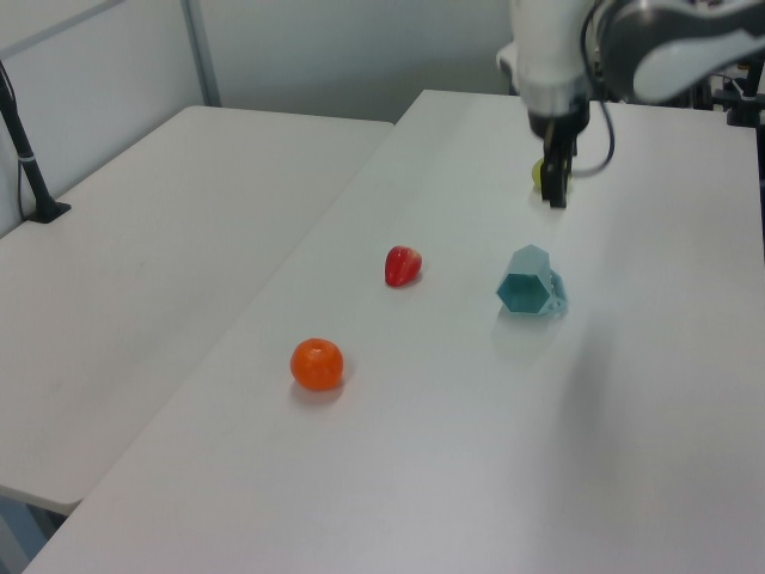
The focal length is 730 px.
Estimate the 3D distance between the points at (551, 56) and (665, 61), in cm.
13.1
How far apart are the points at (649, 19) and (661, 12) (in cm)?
1.3
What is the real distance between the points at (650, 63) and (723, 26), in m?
0.074
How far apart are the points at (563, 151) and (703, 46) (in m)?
0.244
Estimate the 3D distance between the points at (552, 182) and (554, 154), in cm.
3.4
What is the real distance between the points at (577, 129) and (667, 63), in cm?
20.1
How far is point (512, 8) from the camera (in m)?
0.770
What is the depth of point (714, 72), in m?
0.726
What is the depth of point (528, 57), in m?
0.804
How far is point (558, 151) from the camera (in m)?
0.917
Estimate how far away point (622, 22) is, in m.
0.715
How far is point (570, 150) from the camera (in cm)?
93.1
